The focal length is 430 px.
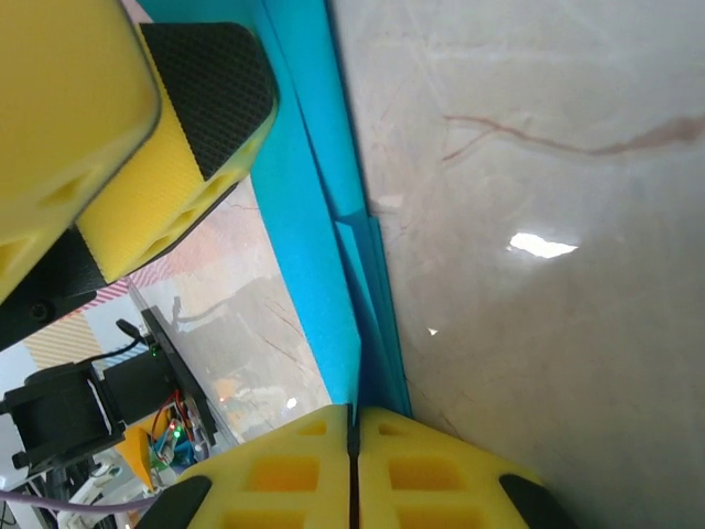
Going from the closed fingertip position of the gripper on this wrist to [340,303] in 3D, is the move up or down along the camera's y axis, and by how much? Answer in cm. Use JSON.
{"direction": "up", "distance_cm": 2.8}

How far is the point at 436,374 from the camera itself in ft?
0.241

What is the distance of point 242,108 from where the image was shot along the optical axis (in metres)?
0.076

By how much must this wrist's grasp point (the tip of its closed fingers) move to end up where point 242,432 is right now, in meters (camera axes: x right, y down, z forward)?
(-0.068, 0.072, 0.184)

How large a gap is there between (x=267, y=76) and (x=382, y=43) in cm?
2.6

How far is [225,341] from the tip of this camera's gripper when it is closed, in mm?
133

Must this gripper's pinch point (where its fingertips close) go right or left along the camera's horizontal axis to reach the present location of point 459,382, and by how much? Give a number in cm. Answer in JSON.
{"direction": "right", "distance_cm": 1.7}

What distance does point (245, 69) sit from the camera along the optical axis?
7.3 centimetres

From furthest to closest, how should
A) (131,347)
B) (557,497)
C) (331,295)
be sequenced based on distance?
(131,347), (331,295), (557,497)

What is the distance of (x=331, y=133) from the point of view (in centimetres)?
6.8

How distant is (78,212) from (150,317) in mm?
490

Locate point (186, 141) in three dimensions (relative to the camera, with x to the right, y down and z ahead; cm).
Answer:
(-3.0, -2.3, 8.0)

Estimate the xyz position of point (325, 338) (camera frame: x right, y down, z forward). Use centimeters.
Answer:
(-0.5, 1.6, 9.7)

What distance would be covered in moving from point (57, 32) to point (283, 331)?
0.333 feet

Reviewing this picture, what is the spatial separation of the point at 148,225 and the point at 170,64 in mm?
33

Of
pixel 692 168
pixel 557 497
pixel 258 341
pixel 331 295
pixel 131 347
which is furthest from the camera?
pixel 131 347

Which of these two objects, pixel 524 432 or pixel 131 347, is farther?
pixel 131 347

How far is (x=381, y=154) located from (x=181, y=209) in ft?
0.155

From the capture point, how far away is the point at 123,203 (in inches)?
3.55

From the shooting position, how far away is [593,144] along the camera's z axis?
3.9cm

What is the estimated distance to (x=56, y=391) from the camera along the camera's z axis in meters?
0.385

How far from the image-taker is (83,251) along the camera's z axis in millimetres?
98

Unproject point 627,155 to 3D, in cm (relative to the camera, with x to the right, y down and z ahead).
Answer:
(2.4, -1.0, 3.7)

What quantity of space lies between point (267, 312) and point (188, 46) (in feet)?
0.275

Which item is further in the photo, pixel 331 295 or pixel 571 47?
pixel 331 295

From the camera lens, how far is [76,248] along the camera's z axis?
0.324 ft

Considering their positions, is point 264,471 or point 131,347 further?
point 131,347
